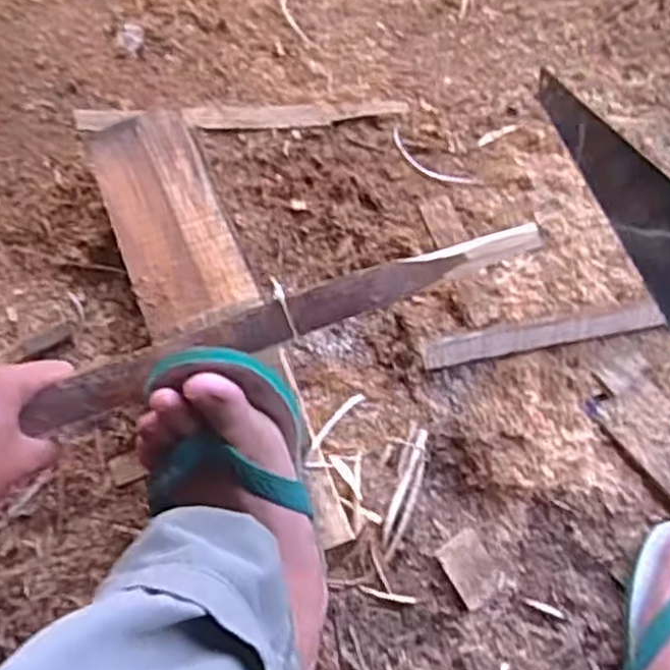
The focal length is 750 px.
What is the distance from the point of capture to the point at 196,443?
465 millimetres

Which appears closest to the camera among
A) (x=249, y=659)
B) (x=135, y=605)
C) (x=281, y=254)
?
(x=135, y=605)

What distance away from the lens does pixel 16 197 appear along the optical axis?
0.727 m

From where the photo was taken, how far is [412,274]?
0.522 m

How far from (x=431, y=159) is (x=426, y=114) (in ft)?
0.158

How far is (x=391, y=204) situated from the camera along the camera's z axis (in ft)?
2.282

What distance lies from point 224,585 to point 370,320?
1.121ft

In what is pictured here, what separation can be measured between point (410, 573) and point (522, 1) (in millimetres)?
568

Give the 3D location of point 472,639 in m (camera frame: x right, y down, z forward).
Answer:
(0.114, 0.250, 0.622)

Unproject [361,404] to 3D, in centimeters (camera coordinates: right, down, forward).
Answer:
(2.4, 6.1, 65.8)

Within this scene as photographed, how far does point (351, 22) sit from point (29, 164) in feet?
1.144

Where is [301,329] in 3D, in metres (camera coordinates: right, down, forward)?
(-0.022, -0.004, 0.516)

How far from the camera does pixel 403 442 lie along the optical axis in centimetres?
64.6

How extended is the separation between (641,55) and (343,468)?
0.491 meters

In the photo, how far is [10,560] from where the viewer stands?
0.664m

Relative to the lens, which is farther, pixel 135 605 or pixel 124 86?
pixel 124 86

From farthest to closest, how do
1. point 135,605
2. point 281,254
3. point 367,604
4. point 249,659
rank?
point 281,254
point 367,604
point 249,659
point 135,605

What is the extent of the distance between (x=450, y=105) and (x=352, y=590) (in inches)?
17.92

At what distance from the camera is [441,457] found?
64.9 cm

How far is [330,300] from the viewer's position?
0.512m

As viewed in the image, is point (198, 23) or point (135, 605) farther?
point (198, 23)

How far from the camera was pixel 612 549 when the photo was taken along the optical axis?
0.638 metres

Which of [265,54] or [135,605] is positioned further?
[265,54]
